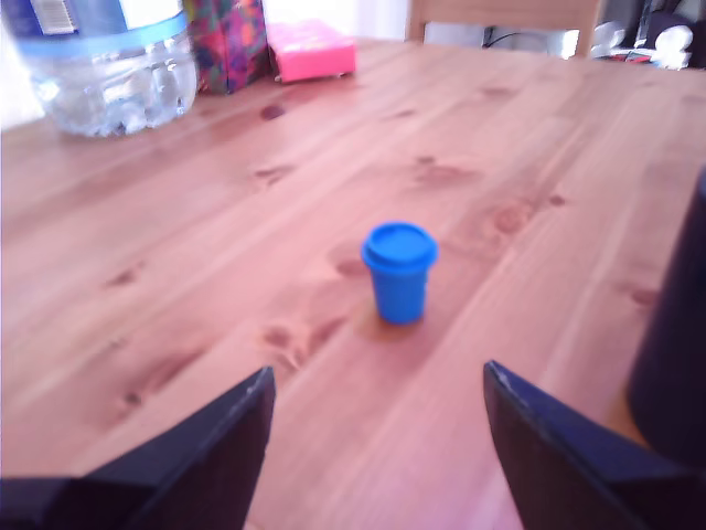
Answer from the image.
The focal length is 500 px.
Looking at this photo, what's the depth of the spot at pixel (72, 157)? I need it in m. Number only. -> 0.443
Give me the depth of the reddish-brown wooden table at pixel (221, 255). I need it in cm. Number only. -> 30.8
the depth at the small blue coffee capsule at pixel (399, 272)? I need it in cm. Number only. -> 22.4
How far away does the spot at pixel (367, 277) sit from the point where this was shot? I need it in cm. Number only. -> 28.2
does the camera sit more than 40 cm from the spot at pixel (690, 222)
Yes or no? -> No.
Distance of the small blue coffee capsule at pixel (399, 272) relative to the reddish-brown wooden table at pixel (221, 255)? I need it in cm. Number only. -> 13.4
